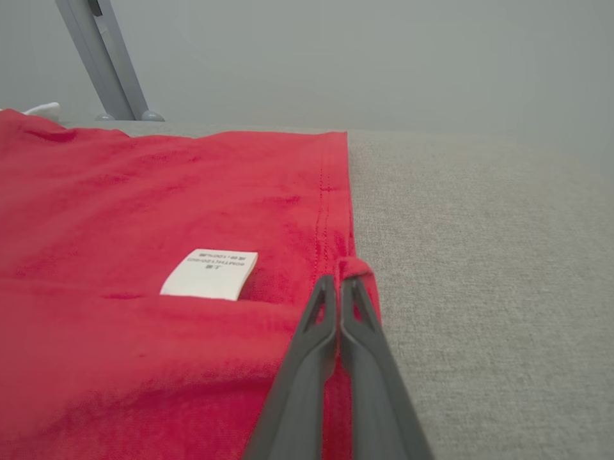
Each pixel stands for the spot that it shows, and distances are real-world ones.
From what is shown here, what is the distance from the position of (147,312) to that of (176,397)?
0.034 metres

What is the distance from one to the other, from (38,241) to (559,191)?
31.1cm

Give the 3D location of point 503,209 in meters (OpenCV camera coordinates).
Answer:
(0.124, -0.014, 0.191)

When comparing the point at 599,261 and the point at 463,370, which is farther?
the point at 599,261

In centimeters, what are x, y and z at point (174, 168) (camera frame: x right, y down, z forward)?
(-8.1, -3.7, 20.5)

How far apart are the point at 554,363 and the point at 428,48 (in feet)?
1.572

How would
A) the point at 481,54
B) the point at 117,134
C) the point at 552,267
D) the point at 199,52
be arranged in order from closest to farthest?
the point at 552,267, the point at 117,134, the point at 481,54, the point at 199,52

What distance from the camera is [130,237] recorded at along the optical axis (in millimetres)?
158

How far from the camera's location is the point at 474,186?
0.690ft

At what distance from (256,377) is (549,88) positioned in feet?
1.996

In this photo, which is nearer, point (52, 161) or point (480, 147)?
point (52, 161)

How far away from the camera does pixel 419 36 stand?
0.457m

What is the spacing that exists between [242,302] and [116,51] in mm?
566

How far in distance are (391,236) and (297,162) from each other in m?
0.080

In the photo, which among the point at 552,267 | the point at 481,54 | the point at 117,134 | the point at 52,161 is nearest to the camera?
the point at 552,267

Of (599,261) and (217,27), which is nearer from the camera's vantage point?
(599,261)

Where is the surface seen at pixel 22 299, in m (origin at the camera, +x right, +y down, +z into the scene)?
(-0.110, 0.027, 0.127)

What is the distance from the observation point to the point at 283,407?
2.30 inches

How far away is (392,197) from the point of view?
0.644 ft

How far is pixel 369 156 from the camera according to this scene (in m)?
0.236

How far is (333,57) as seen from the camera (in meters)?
0.488

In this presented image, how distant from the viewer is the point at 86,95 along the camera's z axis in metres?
0.555

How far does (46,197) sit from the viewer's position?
178 mm
